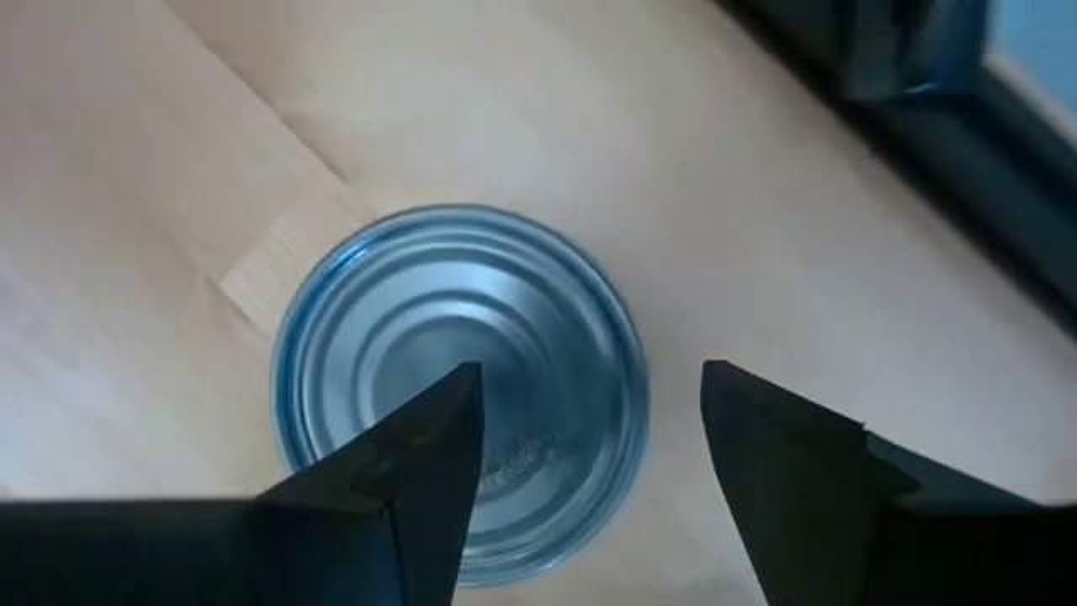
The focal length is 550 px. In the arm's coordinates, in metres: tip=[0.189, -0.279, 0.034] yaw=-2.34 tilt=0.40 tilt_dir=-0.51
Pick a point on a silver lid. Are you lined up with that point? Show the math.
Silver lid: pixel (455, 287)
Spot straight below the gripper: (590, 393)
Error right in the image: about -0.026 m
Error up in the image: about 0.021 m
Image right, in the arm's axes = (cos(yaw), sin(yaw)) = (cos(-2.34), sin(-2.34)) = (-0.696, -0.718)
Image up, in the arm's axes = (-sin(yaw), cos(yaw)) = (0.718, -0.696)
Move = error right * image right + error up * image up = -0.026 * (-0.696, -0.718) + 0.021 * (0.718, -0.696) = (0.033, 0.004) m
Goal = tip + move = (0.189, -0.279) + (0.033, 0.004) = (0.222, -0.275) m
Distance to move = sqrt(0.033^2 + 0.004^2) = 0.033 m
Lined up (within 0.02 m)? 0.033 >= 0.02, so no
